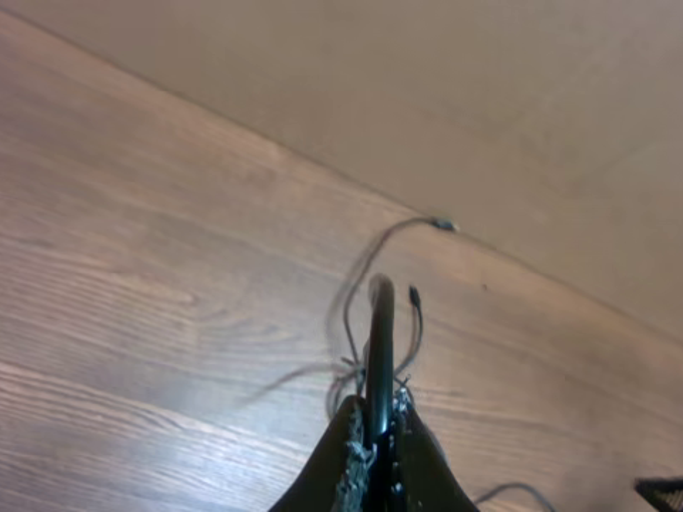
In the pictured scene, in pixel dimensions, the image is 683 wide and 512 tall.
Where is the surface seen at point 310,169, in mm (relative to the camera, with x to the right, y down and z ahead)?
(-42, -124, 673)

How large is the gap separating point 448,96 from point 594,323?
0.52m

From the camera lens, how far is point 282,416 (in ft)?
1.72

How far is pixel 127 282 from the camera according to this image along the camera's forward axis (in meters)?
0.52

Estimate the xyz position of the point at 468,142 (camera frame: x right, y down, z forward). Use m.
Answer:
(0.164, -0.146, 0.582)

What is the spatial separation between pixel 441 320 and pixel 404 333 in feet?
0.22

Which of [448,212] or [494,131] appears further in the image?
[448,212]

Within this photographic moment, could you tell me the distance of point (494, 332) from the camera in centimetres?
68.8

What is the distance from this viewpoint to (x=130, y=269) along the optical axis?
524 millimetres

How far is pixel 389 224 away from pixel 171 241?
30.2 cm

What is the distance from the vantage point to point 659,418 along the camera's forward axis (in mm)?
757

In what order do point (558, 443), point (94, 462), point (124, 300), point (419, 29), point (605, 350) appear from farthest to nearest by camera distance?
point (605, 350) > point (558, 443) > point (124, 300) > point (419, 29) > point (94, 462)

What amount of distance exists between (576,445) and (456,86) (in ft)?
1.81

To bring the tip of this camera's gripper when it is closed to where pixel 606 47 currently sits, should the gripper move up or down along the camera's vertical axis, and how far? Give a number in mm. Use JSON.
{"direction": "up", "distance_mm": 242}

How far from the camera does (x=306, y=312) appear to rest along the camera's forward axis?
0.58 m

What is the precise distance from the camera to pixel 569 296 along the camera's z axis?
2.580 ft

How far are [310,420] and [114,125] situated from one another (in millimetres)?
423

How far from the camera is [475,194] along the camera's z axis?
66.1 cm

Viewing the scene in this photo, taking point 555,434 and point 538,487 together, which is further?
point 555,434

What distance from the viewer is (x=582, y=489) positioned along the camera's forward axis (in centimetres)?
63.8

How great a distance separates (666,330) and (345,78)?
790mm

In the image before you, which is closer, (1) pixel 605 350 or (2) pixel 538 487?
(2) pixel 538 487

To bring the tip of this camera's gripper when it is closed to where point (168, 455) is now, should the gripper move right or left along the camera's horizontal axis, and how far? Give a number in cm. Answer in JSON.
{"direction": "left", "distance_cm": 17.6}

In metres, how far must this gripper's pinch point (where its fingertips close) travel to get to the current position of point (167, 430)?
0.44

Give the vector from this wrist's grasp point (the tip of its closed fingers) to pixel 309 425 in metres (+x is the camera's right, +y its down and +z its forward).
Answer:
(-0.043, 0.159, 0.435)

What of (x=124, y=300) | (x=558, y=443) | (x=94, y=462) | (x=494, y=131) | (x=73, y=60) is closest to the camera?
(x=94, y=462)

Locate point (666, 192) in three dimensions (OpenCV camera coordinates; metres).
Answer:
(0.426, -0.083, 0.565)
